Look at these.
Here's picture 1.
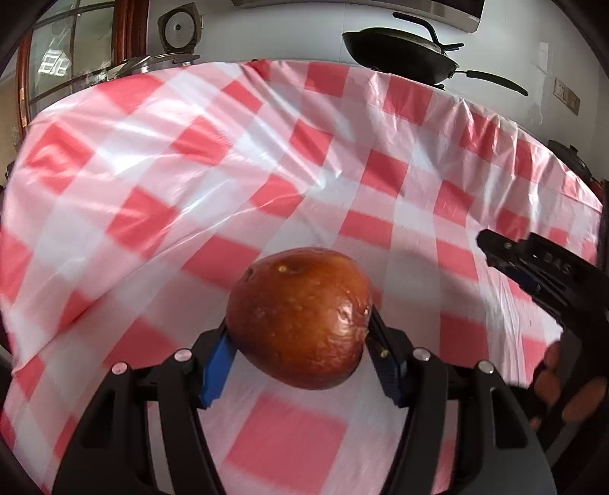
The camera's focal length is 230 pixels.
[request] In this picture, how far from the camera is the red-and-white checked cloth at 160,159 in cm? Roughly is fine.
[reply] 18 cm
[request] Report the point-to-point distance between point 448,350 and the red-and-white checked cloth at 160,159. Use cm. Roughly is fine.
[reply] 31 cm
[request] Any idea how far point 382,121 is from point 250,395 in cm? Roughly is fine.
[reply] 32 cm
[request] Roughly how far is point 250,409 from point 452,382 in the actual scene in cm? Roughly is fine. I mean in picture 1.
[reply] 11 cm
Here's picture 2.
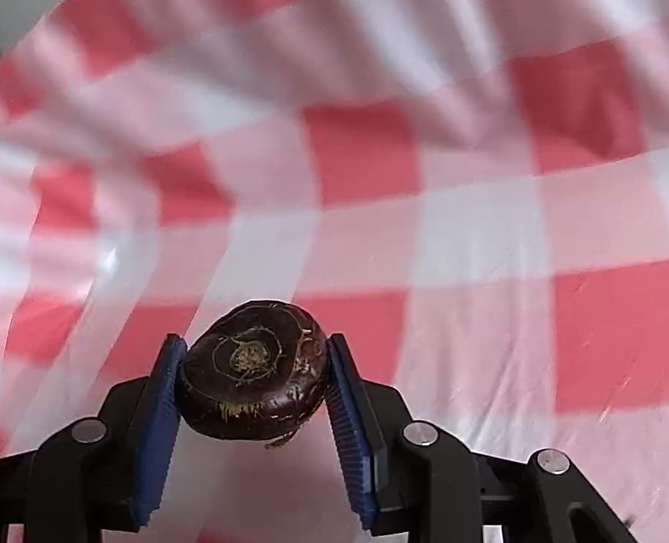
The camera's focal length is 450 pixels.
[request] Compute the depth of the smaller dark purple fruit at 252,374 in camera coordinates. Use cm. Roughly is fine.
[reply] 11 cm
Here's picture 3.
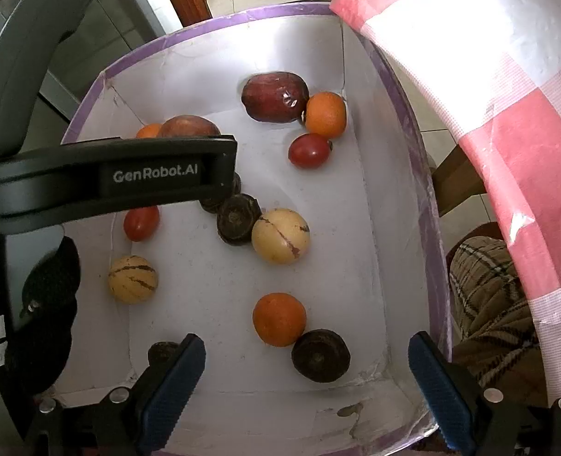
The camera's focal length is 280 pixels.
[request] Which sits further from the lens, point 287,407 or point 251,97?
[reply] point 251,97
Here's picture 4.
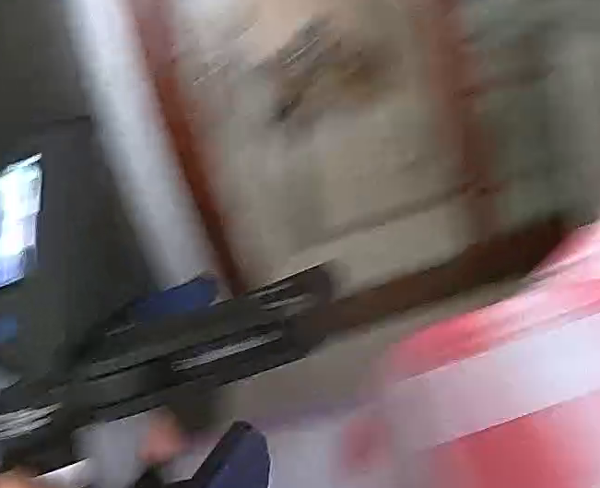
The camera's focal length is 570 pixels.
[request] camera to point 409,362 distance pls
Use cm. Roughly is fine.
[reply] 34 cm
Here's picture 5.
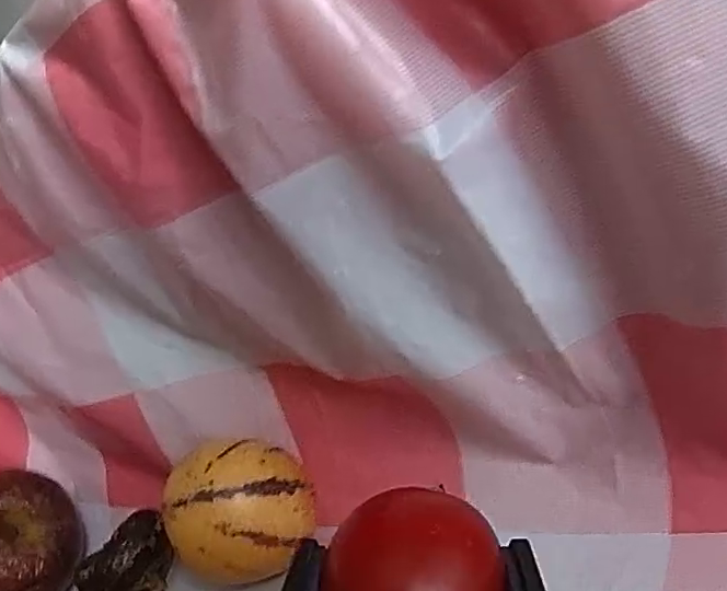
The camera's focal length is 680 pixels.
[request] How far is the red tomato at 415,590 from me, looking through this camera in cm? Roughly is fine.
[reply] 10 cm
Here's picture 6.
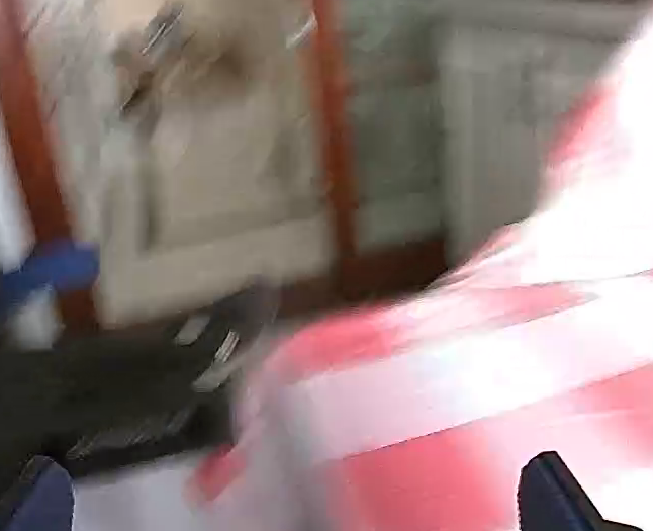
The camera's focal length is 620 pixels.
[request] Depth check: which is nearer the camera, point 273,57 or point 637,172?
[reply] point 637,172
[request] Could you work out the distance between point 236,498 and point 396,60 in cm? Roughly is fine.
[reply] 150 cm
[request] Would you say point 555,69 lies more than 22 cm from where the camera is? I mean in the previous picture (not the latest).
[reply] nope
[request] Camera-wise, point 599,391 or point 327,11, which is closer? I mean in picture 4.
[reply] point 599,391
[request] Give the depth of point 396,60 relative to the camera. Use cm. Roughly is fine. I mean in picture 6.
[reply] 161 cm
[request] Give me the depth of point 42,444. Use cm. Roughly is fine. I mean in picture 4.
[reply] 17 cm
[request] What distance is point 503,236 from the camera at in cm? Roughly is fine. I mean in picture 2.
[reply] 18 cm
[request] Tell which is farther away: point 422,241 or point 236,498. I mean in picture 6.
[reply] point 422,241
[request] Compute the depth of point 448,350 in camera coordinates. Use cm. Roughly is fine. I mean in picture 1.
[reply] 15 cm
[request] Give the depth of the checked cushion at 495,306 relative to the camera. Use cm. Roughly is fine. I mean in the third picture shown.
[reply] 21 cm
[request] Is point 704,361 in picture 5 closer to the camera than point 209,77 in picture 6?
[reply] yep
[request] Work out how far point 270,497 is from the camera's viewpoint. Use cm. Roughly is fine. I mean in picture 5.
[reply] 19 cm
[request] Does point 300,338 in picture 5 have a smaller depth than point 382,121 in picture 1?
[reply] yep
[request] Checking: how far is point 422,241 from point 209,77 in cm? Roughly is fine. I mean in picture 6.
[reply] 76 cm
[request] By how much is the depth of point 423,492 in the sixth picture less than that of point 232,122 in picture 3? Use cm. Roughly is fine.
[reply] 4 cm
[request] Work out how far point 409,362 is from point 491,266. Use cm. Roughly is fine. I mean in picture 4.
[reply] 149 cm
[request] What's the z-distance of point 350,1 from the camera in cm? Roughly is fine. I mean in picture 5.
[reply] 11 cm
